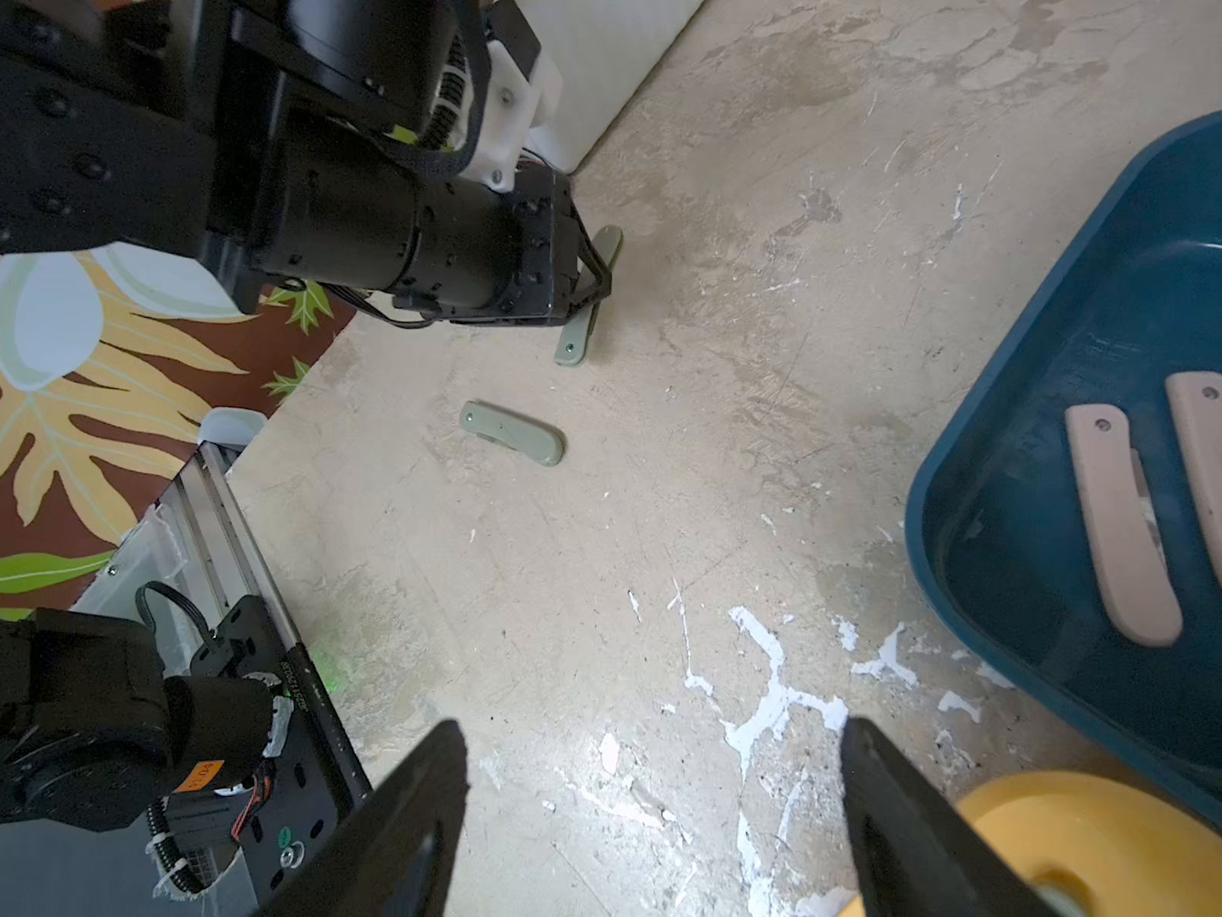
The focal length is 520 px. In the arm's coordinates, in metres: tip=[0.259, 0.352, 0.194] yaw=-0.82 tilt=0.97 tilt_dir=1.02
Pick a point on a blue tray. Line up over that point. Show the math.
Blue tray: at (1219, 269)
Spot straight below the gripper: (785, 738)
Offset right in the image ≈ 0.226 m
Offset up in the image ≈ 0.188 m
Image right, in the arm's axes = (cos(yaw), sin(yaw)) = (cos(-0.82), sin(-0.82)) = (0.682, -0.731)
Image up, in the arm's axes = (-sin(yaw), cos(yaw)) = (0.731, 0.682)
Move = offset right × image right + offset up × image up = 0.226 × (0.682, -0.731) + 0.188 × (0.731, 0.682) = (0.292, -0.037) m
Target = tip + move = (0.259, 0.352) + (0.292, -0.037) = (0.551, 0.315) m
Length of the move = √(0.292² + (-0.037)²) = 0.294 m
Lined up before the move (within 0.02 m)? 0.294 ≥ 0.02, so no
